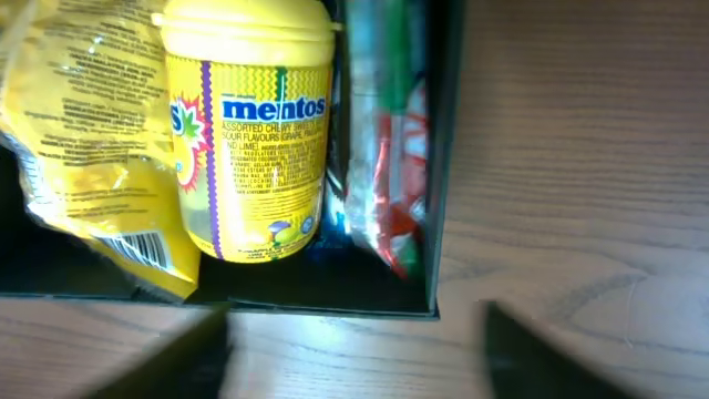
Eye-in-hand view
Range to the spot at (247, 150)? A rough figure will do. Answer: 0.11 metres
Please tell me the depth of the spot at (268, 242) as seen from the camera. A rough figure will do. Answer: 0.13 metres
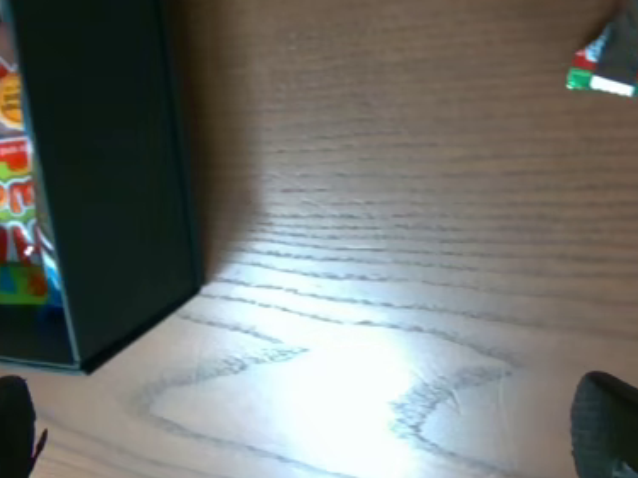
Range to the spot at (354, 182)? A rough figure will do. Answer: 0.22 metres
Please tell me the depth of the spot at (557, 427) as seen from the camera. A rough figure will do. Answer: 0.22 metres
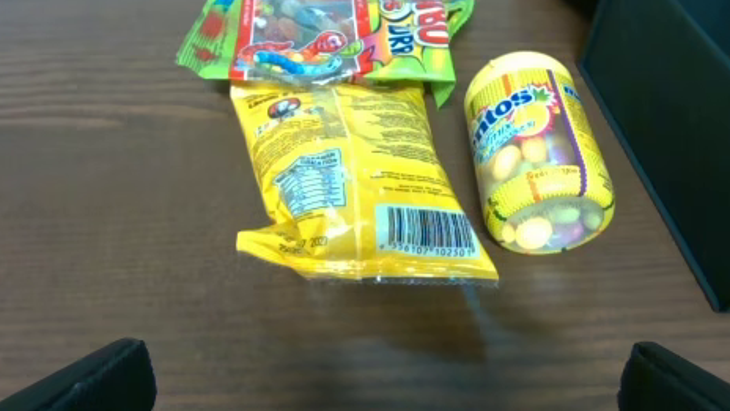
Range to the spot at (400, 104)? A rough figure will do. Answer: 0.26 metres
Please tell me the depth of the spot at (79, 399) as seen from the camera. A rough figure will do. Answer: 0.08 metres
